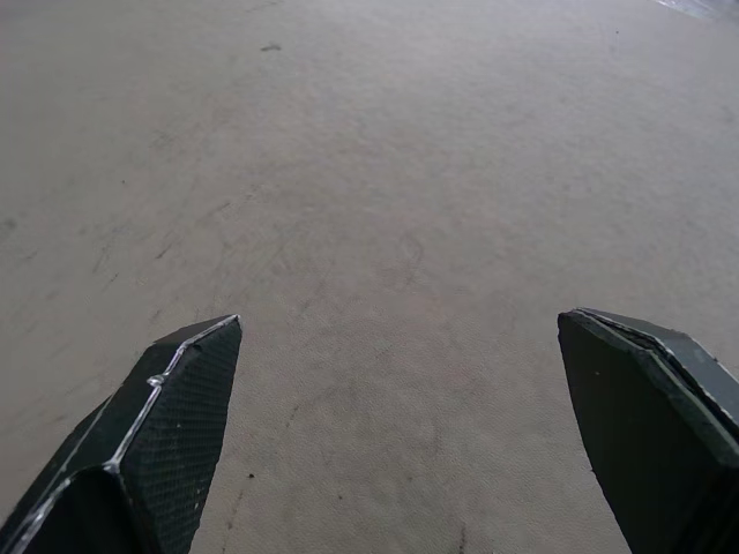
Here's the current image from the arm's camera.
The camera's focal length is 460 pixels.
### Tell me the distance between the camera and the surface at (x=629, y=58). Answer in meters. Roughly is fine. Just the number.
0.20

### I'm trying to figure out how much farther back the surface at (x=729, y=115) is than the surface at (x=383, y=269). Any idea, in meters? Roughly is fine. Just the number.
0.04

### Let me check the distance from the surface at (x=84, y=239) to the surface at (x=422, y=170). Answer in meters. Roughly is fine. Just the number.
0.12

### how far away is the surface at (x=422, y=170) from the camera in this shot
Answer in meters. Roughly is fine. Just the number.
0.16

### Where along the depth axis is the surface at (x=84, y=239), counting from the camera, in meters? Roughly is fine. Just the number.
0.15

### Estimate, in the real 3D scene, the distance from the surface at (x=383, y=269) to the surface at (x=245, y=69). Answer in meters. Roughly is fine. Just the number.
0.12

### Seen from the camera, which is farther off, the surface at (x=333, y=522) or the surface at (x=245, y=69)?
surface at (x=245, y=69)

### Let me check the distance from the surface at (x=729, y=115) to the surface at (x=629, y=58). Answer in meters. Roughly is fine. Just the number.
0.05

